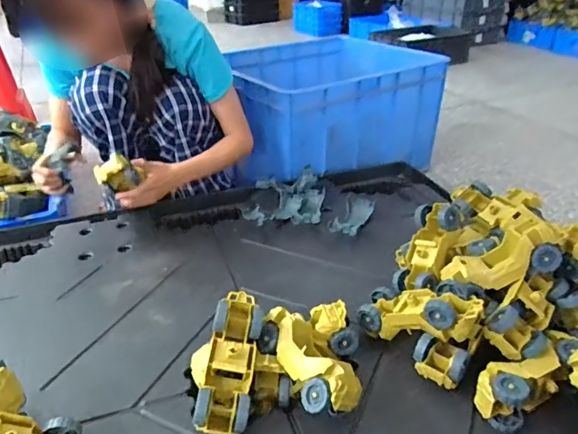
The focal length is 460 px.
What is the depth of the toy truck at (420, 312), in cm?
63.9
